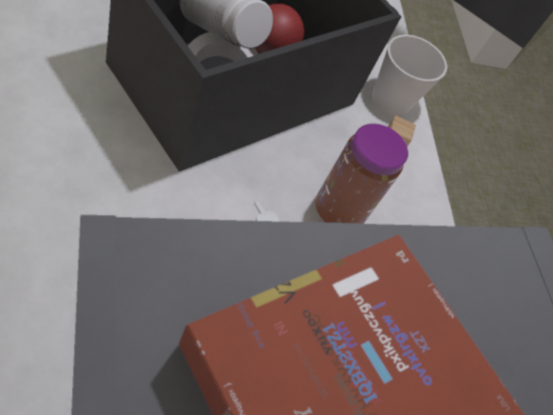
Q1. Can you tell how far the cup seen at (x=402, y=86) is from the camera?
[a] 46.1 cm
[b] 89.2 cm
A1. [b]

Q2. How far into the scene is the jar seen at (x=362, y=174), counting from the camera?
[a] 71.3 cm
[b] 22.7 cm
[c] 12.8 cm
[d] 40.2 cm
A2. [a]

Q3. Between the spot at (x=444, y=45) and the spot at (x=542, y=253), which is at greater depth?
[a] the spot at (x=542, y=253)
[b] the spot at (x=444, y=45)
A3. [b]

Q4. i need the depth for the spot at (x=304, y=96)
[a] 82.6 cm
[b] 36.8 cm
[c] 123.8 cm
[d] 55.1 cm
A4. [a]

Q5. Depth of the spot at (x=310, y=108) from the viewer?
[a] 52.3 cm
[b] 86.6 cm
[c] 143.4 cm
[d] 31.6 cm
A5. [b]

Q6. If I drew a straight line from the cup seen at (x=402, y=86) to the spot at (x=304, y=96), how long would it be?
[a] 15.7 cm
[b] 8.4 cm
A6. [a]

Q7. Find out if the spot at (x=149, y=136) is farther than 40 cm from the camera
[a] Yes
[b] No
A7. [a]

